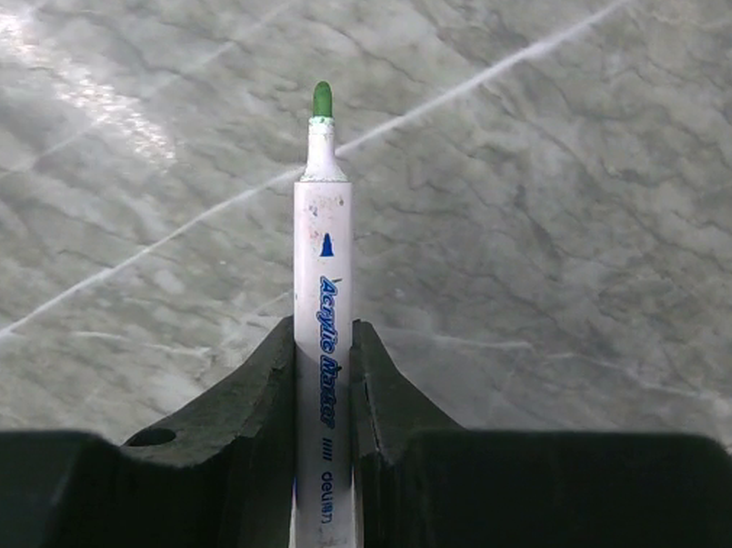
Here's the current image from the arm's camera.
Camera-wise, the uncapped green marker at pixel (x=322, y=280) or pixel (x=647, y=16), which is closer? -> The uncapped green marker at pixel (x=322, y=280) is closest.
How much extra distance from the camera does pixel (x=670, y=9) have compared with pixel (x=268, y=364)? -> That's about 46 mm.
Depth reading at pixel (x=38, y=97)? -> Pixel (x=38, y=97) sits about 162 mm away.
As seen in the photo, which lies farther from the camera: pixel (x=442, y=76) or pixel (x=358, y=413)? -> Pixel (x=442, y=76), I'd say.
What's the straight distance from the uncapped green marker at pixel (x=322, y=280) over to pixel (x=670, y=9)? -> I'd say 125 mm.
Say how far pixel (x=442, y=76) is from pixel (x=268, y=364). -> Roughly 98 mm in a straight line.
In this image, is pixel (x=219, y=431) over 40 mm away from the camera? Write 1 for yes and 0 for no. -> 1
